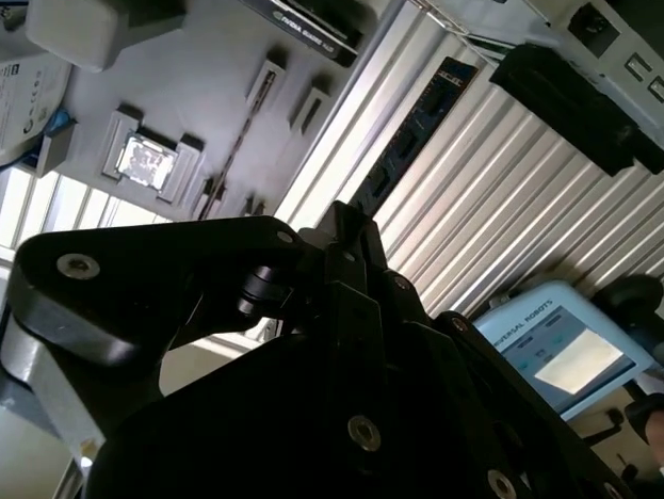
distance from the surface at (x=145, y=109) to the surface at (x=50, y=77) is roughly 60 millimeters
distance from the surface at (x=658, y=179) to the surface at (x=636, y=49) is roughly 292 millimeters
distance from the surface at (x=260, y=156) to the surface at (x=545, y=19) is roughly 227 millimeters
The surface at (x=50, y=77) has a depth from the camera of 260 millimeters.
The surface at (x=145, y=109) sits 304 millimeters from the camera.
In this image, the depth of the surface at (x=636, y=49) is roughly 155 millimeters.
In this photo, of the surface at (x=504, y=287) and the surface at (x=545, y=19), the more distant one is the surface at (x=504, y=287).
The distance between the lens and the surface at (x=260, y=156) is 332 millimeters.
